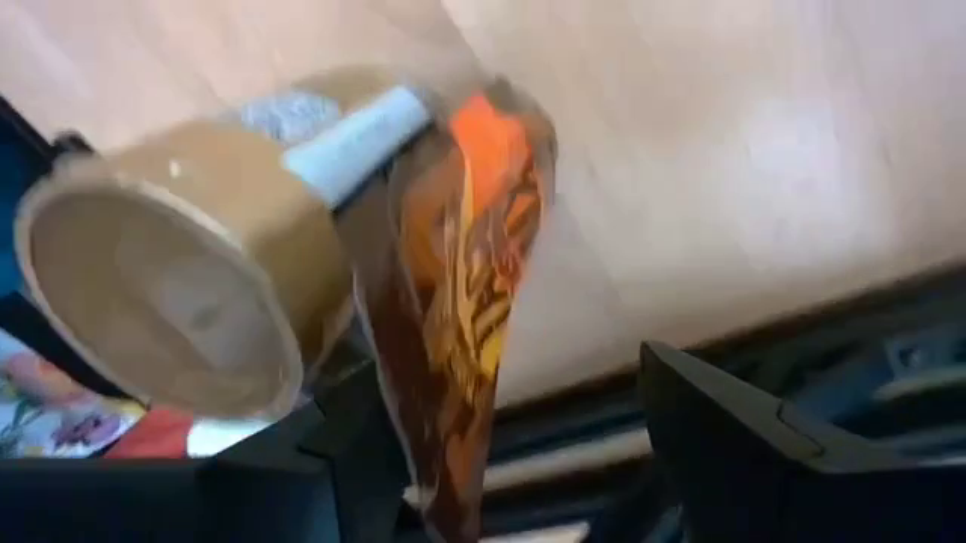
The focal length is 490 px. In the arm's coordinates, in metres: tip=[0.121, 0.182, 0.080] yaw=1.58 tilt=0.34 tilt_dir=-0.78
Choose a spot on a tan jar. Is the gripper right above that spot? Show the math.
Tan jar: pixel (190, 302)
Going straight down, the gripper lands at: (571, 198)
Error right in the image: about -0.061 m
Error up in the image: about 0.022 m, ignoring height (the point only appears below the landing spot because of the viewpoint)
Image right, in the arm's axes = (cos(yaw), sin(yaw)) = (cos(1.58), sin(1.58)) = (-0.009, 1.000)
Image up, in the arm's axes = (-sin(yaw), cos(yaw)) = (-1.000, -0.009)
Move = error right * image right + error up * image up = -0.061 * (-0.009, 1.000) + 0.022 * (-1.000, -0.009) = (-0.021, -0.061) m
New position = tip + move = (0.121, 0.182) + (-0.021, -0.061) = (0.100, 0.121) m
Distance to move = sqrt((-0.021)^2 + (-0.061)^2) = 0.065 m
Lined up (within 0.02 m)? 0.065 >= 0.02, so no
